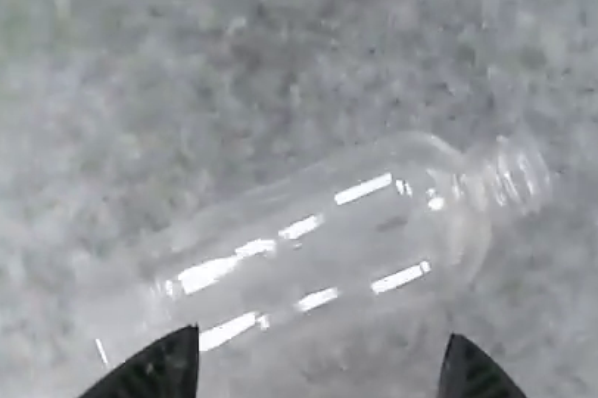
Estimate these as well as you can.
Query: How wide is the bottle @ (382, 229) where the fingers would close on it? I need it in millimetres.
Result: roughly 45 millimetres
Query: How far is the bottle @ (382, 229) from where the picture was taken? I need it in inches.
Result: roughly 7.3 inches
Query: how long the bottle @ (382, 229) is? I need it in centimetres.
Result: roughly 14.0 centimetres
